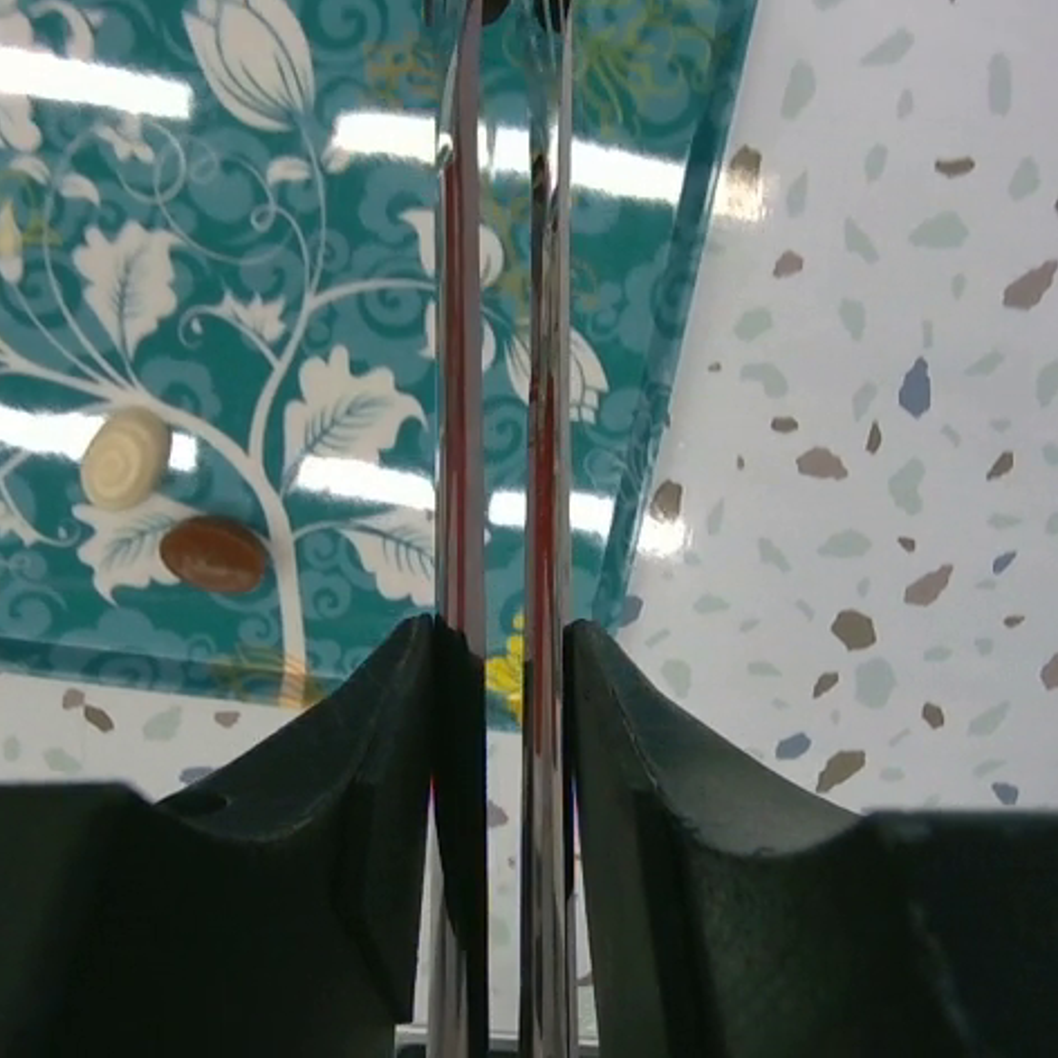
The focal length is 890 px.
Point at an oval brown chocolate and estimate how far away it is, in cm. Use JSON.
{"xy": [216, 554], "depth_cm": 31.0}
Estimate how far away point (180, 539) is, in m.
0.31
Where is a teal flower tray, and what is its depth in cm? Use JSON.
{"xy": [151, 196], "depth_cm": 28.8}
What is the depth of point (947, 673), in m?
0.37
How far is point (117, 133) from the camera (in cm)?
28.2
